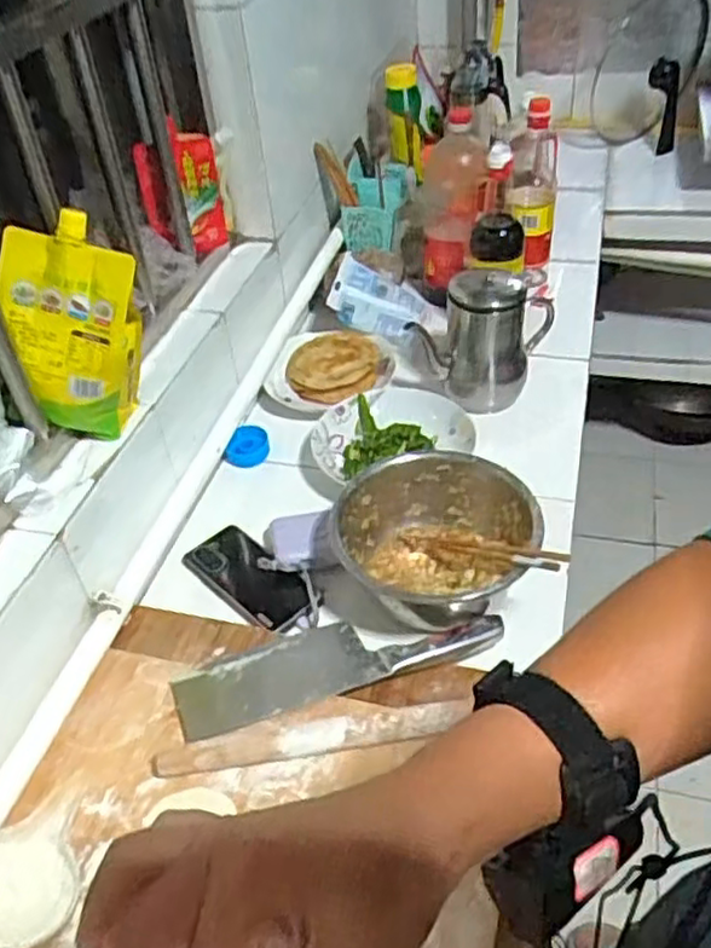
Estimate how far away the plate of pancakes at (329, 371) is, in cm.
113.5
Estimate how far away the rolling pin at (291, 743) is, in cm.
69.0
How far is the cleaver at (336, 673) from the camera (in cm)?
77.5
